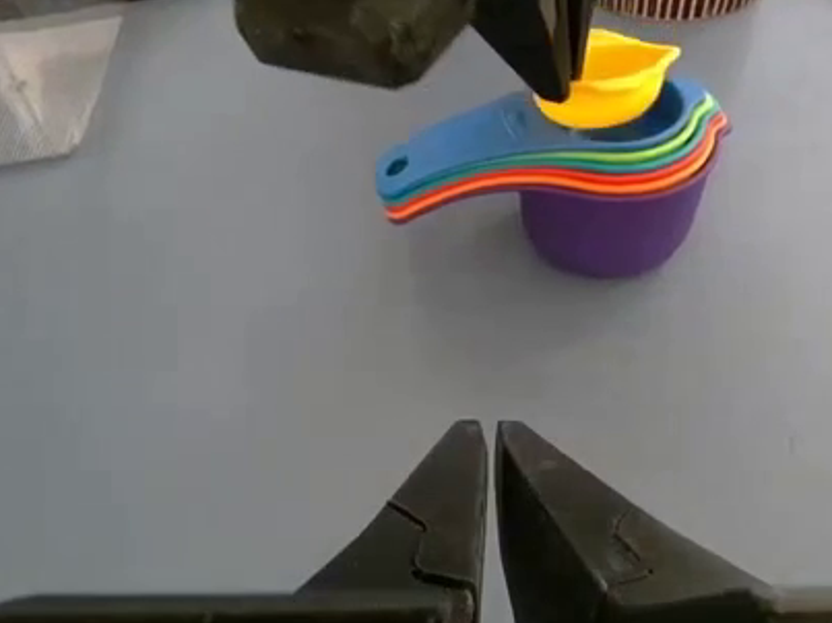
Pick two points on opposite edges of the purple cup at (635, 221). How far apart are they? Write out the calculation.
Actual size ~ 6.9 cm
Opposite edges: (531, 243), (696, 209)
Size in pixels = sqrt((696 - 531)**2 + (243 - 209)**2) = 168 px
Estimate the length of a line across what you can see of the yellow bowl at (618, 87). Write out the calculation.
Actual size ~ 4.0 cm
Opposite edges: (571, 127), (643, 42)
Size in pixels = sqrt((643 - 571)**2 + (127 - 42)**2) = 111 px
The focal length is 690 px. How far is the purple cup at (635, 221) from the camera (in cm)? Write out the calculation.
Depth = focal length * actual size / size in pixels = 690 * 6.9 / 168 = 28.3 cm
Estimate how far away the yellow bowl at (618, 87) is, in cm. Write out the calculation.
Depth = focal length * actual size / size in pixels = 690 * 4.0 / 111 = 24.9 cm
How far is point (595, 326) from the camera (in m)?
0.278
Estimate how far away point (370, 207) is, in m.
0.344
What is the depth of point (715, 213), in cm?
31.5
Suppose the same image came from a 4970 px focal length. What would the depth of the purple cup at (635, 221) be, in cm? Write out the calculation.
Depth = focal length * actual size / size in pixels = 4970 * 6.9 / 168 = 204.1 cm
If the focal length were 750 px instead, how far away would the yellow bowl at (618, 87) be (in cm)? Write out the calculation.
Depth = focal length * actual size / size in pixels = 750 * 4.0 / 111 = 27.0 cm
